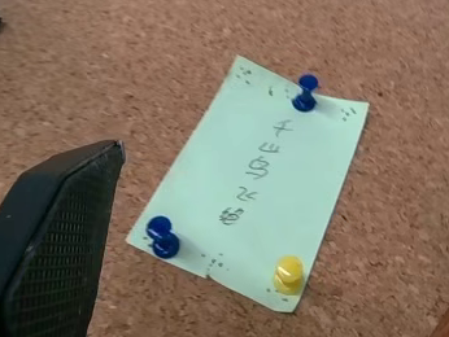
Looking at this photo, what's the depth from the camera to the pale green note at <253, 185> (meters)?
That's 0.157m.
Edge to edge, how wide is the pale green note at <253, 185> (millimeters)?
Close to 51mm.
